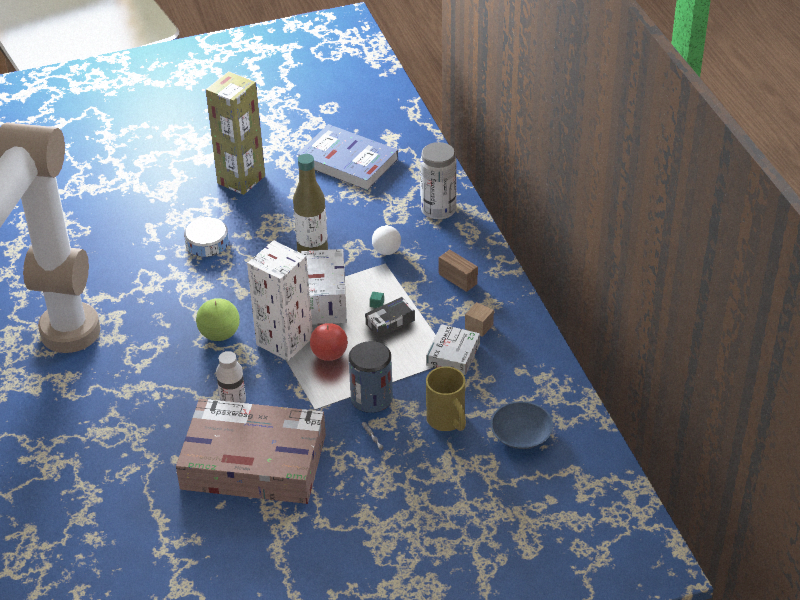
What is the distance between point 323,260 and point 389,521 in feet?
1.893

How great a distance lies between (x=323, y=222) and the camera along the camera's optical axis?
2.967 metres

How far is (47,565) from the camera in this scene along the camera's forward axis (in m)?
2.500

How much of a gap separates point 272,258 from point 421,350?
12.91 inches

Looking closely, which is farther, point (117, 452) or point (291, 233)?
point (291, 233)

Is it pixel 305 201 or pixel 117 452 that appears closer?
pixel 117 452

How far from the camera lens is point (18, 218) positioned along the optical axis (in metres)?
3.132

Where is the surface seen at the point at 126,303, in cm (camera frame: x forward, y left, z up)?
(294.4, 51.5, -0.7)

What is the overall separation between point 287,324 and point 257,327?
0.077 meters

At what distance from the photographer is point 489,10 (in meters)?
3.451

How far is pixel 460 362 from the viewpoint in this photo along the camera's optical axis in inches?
109.12

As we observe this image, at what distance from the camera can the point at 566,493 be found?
258.8 centimetres

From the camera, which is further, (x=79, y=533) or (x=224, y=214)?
(x=224, y=214)

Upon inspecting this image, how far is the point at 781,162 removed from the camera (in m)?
4.441

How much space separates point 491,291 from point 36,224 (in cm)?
84.9

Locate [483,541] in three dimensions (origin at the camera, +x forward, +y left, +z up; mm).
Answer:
(2518, -134, -389)

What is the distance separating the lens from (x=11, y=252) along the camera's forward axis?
10.030ft

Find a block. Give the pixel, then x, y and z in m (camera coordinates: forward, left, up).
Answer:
(458,270), at (2.931, -0.110, 0.055)

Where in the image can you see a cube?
(479, 319)
